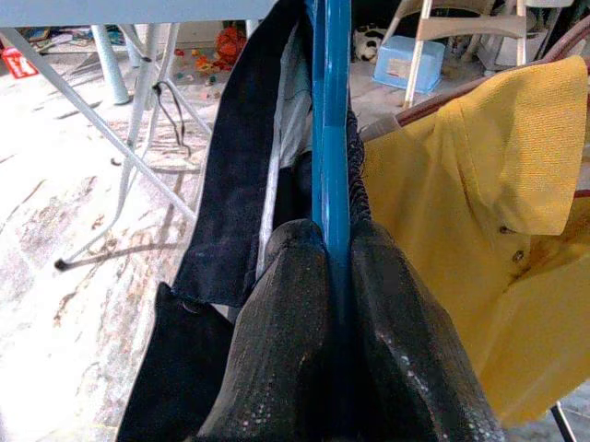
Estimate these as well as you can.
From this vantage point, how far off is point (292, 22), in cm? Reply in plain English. Point (292, 22) has a depth from the camera of 19.5cm.
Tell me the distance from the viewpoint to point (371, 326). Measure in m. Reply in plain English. In this image, the depth of point (371, 326) is roughly 0.060m.
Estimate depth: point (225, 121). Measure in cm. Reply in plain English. Point (225, 121) has a depth from the camera of 17.9cm.
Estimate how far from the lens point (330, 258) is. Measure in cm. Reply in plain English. Along the camera's viewing axis, point (330, 258) is 7.8cm out.
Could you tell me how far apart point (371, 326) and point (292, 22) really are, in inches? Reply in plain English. A straight line from point (371, 326) to point (292, 22) would be 7.1in long.
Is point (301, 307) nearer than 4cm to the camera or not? No
